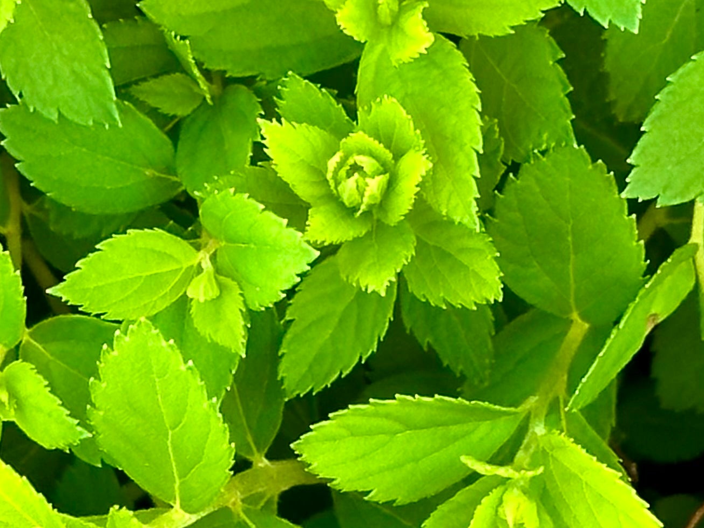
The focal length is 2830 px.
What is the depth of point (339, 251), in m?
0.311
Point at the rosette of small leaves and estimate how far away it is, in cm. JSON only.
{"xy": [355, 187], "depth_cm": 30.2}
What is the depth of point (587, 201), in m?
0.316
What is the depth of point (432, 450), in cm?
30.9
